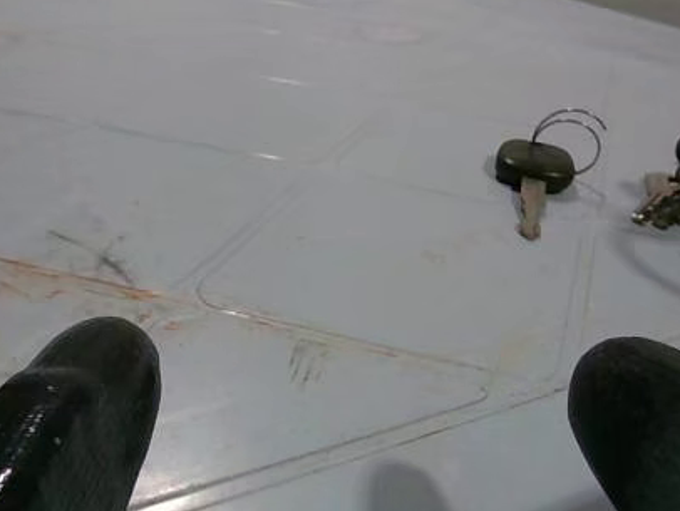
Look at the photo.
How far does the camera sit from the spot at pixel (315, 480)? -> 5.4 inches.
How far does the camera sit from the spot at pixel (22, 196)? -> 9.1 inches.
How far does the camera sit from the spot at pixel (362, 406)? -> 6.4 inches.
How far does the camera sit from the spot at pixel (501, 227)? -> 10.2 inches.
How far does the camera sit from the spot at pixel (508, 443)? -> 6.2 inches.
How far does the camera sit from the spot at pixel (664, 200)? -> 11.5 inches.
